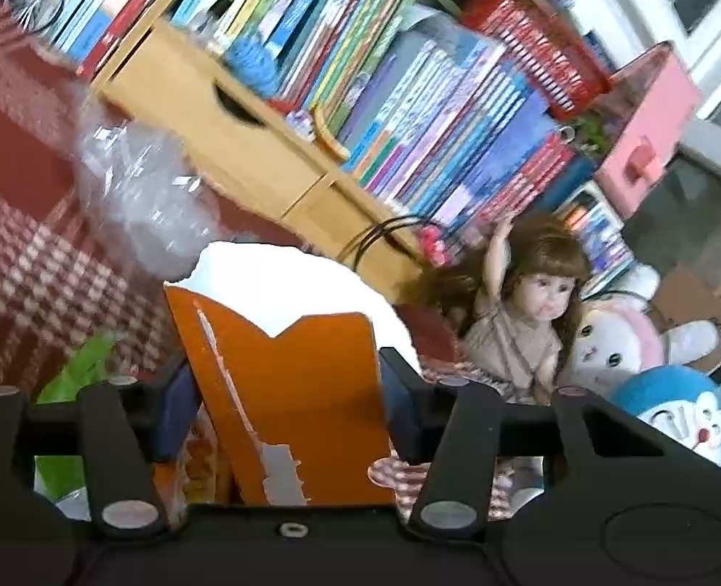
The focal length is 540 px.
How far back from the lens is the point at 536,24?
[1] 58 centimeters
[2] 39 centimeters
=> 1
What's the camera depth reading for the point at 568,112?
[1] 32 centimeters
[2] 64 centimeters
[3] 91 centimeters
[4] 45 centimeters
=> 2
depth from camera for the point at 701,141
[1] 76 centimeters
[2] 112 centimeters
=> 1
